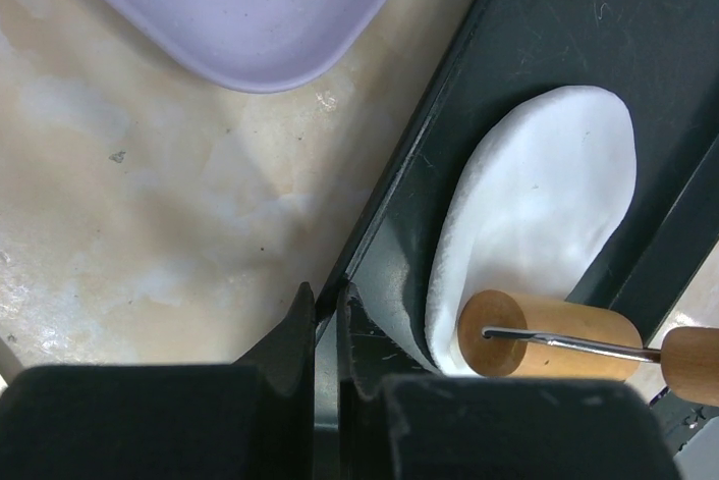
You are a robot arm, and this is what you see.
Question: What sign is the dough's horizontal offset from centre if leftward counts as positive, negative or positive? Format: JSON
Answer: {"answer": "negative"}

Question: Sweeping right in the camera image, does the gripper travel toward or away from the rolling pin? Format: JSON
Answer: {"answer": "toward"}

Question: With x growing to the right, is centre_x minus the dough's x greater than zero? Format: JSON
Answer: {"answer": "no"}

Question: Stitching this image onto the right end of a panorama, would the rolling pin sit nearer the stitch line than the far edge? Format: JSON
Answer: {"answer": "no"}

